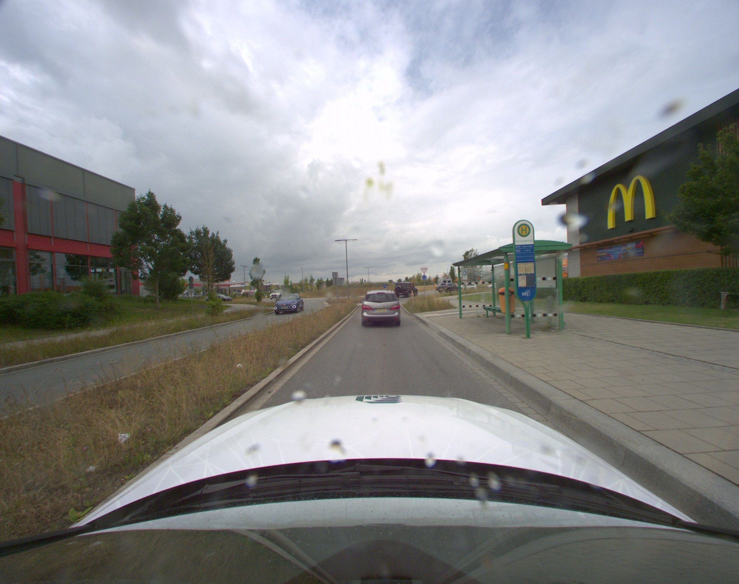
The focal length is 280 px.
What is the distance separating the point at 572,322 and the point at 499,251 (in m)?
3.67

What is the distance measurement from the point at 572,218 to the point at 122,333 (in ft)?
106

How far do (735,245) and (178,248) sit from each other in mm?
29661

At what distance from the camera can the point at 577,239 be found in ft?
80.0

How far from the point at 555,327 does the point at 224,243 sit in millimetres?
31395

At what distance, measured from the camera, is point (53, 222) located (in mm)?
20771

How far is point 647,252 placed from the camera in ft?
58.9

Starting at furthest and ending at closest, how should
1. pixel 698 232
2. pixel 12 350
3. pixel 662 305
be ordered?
pixel 662 305, pixel 698 232, pixel 12 350

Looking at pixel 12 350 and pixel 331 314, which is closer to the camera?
pixel 12 350

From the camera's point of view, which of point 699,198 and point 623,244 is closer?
point 699,198

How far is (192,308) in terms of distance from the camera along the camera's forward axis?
81.6ft

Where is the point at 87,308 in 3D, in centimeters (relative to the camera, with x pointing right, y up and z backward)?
(-1542, -94, -1487)

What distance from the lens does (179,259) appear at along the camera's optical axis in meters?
23.3

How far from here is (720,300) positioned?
28.5 ft

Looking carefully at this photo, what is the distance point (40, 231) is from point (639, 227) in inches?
1649

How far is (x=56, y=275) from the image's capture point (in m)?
20.9

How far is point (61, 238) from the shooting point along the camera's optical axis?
21.3m

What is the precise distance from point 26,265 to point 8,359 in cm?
1913

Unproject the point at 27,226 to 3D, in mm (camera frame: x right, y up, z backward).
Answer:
(-24160, 4385, -19251)

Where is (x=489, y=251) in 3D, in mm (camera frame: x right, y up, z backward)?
(3406, 1142, -8195)

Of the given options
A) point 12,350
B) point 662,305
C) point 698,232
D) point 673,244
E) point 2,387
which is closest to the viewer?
point 2,387

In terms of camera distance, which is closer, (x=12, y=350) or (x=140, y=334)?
(x=12, y=350)

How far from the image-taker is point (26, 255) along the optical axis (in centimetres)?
1920
